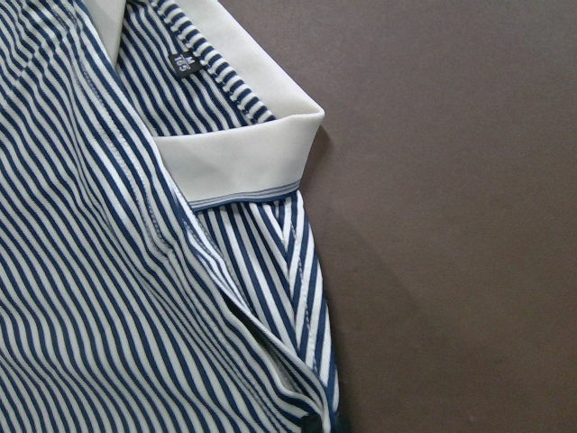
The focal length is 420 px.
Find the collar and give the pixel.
(244,158)
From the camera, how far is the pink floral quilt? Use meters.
not in the image
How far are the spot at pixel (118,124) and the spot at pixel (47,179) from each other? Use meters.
0.056
